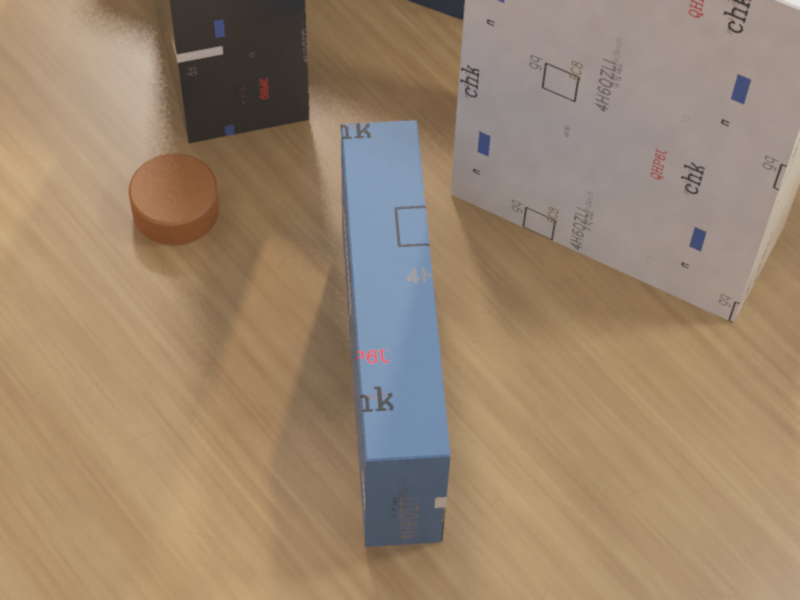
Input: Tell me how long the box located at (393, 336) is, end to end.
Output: About 193 mm
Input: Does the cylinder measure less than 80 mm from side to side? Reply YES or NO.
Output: YES
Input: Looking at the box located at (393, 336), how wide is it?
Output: About 38 mm
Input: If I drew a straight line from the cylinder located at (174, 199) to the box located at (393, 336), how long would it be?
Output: About 172 mm
